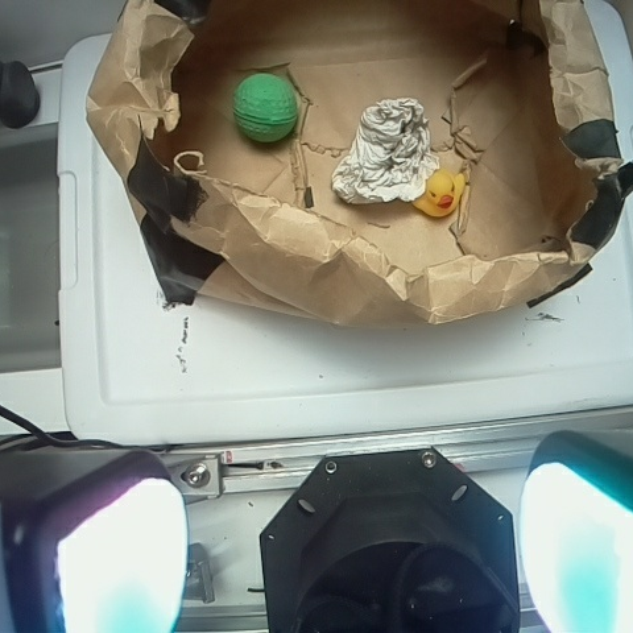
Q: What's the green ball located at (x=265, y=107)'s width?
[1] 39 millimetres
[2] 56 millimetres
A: [1]
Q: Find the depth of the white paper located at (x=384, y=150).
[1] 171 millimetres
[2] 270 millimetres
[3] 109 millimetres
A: [2]
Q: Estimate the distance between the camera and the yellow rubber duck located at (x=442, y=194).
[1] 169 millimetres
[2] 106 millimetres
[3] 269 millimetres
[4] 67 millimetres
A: [3]
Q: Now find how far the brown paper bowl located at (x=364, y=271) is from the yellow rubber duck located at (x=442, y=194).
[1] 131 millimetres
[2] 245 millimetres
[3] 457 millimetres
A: [1]
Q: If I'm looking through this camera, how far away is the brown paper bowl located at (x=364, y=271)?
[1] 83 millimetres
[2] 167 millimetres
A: [2]
